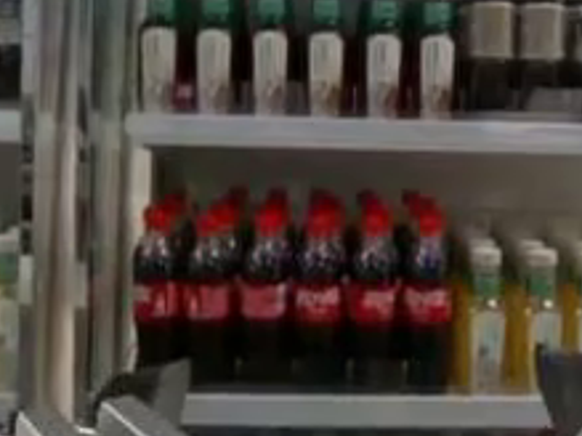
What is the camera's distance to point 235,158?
4.640 feet

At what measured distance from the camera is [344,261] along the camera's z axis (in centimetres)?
115.7

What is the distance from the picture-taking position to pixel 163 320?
1143 millimetres

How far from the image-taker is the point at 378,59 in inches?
45.14

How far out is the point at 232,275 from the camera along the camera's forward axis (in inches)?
45.68

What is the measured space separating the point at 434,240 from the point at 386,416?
0.760 ft

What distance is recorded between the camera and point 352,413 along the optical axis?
3.673 feet

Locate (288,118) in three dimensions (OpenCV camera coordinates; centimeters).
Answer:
(-0.2, -12.7, 111.7)

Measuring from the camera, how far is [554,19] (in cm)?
113.5

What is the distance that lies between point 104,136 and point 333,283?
0.346 meters

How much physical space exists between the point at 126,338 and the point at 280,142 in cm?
32.9

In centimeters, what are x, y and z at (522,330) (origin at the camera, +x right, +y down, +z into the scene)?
(30.2, 14.7, 114.0)

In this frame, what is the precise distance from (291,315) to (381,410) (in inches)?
6.64

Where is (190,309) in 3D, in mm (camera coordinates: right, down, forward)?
(-128, 116, 1145)

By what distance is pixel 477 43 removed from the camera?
1150mm

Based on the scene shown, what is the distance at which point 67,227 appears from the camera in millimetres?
1041
